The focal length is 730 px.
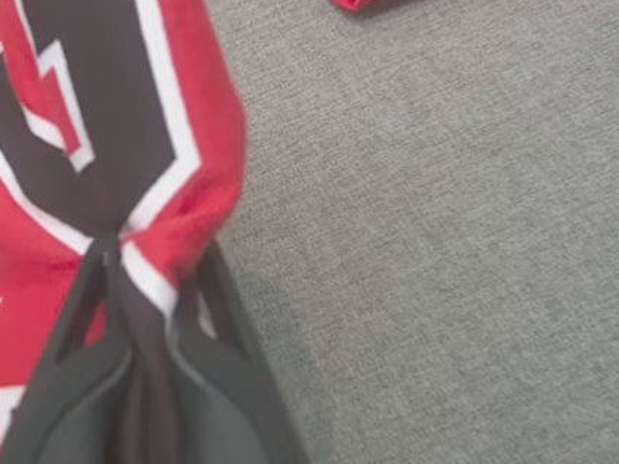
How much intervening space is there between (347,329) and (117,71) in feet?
0.385

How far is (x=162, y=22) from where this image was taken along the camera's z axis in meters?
0.081

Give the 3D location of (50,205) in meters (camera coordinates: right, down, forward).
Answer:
(-0.036, -0.004, 0.098)

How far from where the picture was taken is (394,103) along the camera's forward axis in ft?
0.699

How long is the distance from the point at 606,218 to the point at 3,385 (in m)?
0.150

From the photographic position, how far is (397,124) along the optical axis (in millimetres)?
211

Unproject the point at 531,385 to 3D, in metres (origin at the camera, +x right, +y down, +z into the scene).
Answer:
(0.048, 0.034, 0.180)

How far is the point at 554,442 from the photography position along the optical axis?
6.88 inches

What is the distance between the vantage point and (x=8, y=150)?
10.2 centimetres

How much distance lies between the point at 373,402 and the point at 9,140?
0.363 feet

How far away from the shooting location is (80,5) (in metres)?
0.083

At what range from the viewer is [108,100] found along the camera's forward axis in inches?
3.27

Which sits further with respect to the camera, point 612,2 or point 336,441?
point 612,2

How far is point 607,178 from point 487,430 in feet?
0.230

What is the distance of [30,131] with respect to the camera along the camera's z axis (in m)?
0.099

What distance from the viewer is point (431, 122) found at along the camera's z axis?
210 millimetres

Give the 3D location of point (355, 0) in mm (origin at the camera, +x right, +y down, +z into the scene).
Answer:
(14, -71, 227)

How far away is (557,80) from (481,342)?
0.077 m

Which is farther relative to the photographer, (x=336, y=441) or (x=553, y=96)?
(x=553, y=96)

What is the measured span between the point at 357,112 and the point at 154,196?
0.138m
